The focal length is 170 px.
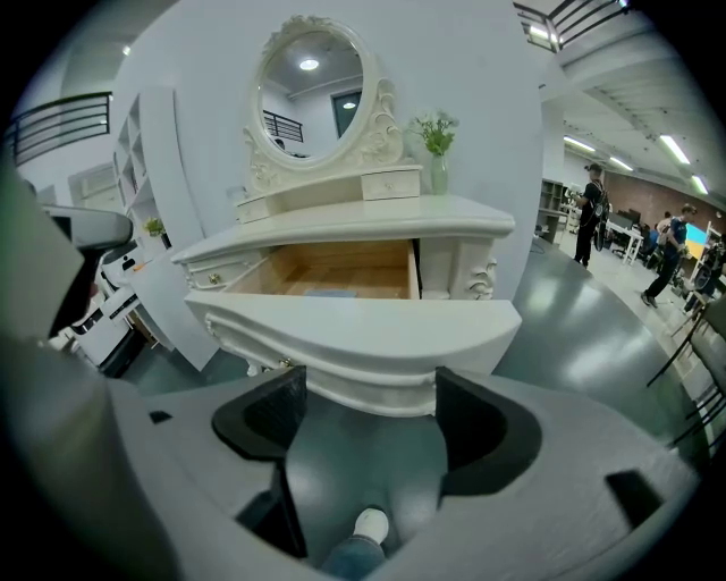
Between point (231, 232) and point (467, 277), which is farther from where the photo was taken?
point (231, 232)

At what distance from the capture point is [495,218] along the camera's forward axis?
0.656 ft

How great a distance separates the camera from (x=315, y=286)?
0.379 m

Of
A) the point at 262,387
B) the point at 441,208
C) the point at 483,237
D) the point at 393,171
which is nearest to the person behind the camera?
the point at 262,387

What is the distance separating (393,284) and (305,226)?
204 millimetres

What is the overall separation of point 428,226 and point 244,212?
0.721 meters

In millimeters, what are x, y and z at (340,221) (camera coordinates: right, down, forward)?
(-36, -100, 254)

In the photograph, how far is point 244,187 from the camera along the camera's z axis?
64.3cm

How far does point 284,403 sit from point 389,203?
41.9 centimetres

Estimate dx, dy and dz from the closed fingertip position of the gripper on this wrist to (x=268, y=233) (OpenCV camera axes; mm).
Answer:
(-181, -156, 193)

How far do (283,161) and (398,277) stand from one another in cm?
65.6

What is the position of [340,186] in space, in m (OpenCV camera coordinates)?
(-0.083, -0.355, 0.557)

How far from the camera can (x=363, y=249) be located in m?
0.392

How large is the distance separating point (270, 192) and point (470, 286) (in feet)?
2.250

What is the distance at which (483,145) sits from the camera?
1.371ft

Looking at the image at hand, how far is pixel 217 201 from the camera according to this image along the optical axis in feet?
2.440

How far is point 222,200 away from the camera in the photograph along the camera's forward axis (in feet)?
2.403

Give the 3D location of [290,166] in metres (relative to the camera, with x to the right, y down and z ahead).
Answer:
(-0.291, -0.475, 0.564)

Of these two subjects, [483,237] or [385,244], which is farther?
[385,244]

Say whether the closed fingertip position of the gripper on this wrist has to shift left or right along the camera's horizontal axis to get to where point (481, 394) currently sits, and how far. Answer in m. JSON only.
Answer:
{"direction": "right", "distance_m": 0.052}

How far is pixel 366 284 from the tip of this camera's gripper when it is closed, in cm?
26.5

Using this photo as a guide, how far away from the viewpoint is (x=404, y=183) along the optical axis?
17.36 inches

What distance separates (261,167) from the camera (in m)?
0.576

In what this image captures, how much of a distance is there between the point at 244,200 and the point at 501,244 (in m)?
1.076

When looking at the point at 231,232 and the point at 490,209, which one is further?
the point at 231,232

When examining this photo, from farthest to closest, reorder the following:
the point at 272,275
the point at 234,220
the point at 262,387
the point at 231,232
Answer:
1. the point at 234,220
2. the point at 231,232
3. the point at 272,275
4. the point at 262,387

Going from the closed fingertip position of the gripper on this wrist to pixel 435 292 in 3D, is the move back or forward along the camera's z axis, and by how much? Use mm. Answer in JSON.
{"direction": "forward", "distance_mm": 224}
